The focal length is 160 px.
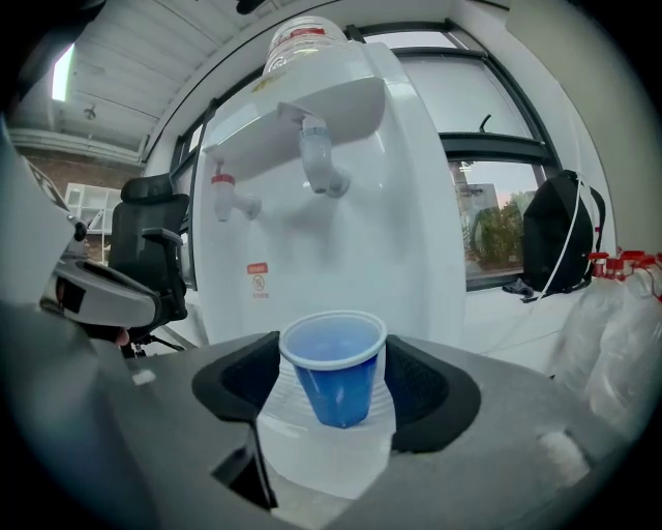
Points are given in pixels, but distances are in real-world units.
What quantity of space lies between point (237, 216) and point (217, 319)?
0.14 meters

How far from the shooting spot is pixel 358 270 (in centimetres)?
13.4

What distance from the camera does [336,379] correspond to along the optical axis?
70 mm

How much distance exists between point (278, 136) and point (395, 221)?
0.15m

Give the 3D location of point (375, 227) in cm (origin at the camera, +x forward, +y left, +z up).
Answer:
(12.7, -3.7, 2.9)

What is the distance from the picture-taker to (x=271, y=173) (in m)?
0.16

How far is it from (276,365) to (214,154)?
25.0 centimetres

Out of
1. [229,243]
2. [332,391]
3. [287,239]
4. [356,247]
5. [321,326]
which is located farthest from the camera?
[229,243]

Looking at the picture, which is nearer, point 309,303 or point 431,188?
point 431,188

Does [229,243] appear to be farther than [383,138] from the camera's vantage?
Yes

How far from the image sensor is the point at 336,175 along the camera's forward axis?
0.433 feet

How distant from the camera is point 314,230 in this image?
147mm

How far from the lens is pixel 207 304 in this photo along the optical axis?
0.18 metres

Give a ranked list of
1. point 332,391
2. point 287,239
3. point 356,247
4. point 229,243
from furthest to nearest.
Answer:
1. point 229,243
2. point 287,239
3. point 356,247
4. point 332,391

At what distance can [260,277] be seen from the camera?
0.17 metres

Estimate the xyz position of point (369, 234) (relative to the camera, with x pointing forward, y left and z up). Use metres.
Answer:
(0.130, -0.032, 0.024)

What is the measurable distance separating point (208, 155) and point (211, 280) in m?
0.17

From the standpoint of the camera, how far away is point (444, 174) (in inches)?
3.33

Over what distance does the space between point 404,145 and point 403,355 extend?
0.443 feet

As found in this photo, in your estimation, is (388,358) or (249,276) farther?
(249,276)

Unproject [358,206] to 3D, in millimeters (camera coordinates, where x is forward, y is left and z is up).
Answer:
(132, -23, 49)

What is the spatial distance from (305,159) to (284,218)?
0.07m

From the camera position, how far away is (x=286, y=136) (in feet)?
0.45
